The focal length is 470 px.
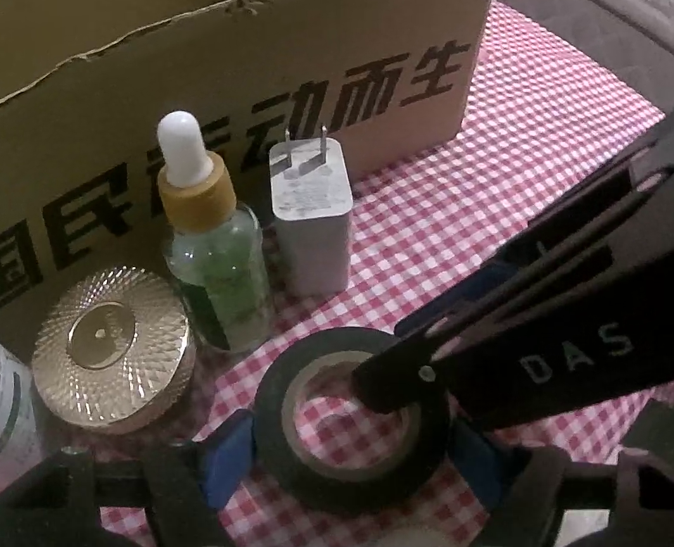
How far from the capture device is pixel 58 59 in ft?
0.87

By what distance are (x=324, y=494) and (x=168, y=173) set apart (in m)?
0.09

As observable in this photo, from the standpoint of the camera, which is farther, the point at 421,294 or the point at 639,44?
the point at 639,44

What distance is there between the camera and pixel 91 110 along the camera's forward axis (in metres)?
0.12

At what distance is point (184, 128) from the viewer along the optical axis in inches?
4.17

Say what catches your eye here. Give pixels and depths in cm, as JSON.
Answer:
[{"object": "dropper bottle", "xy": [217, 259], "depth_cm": 13.1}, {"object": "gold-lidded jar", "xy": [116, 354], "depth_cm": 12.5}, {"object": "white charger plug", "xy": [312, 221], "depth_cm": 15.5}, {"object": "black tape roll", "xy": [350, 449], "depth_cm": 15.2}, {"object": "red-checked cloth", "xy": [508, 183], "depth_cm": 22.9}, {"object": "cardboard box", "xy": [223, 69], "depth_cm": 13.8}]

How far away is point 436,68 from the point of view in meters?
0.20

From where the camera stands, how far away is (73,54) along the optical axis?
0.27 metres

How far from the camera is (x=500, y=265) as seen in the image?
0.389 feet

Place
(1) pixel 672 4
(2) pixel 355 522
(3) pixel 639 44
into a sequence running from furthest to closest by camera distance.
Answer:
(3) pixel 639 44, (1) pixel 672 4, (2) pixel 355 522

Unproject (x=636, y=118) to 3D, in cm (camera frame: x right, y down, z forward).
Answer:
(21.4, -11.7, 28.2)

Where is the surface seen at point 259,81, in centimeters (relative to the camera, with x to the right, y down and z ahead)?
(-2.6, -6.5, 15.0)

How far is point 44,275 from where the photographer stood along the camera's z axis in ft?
0.48

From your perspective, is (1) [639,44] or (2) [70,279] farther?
(1) [639,44]

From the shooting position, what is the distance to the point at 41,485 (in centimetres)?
7.0

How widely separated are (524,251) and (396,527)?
0.10 meters

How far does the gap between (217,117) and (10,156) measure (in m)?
0.07

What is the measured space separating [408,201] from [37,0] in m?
0.27
